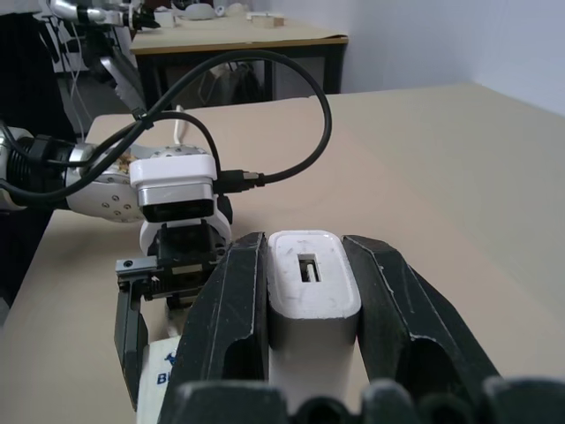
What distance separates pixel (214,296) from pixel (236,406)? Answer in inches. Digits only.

0.9

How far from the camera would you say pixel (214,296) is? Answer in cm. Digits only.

6.7

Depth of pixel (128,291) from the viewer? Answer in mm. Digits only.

215

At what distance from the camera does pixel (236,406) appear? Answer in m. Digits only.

0.047

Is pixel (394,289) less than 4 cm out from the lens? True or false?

false

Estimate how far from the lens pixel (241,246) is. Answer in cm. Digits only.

8.4

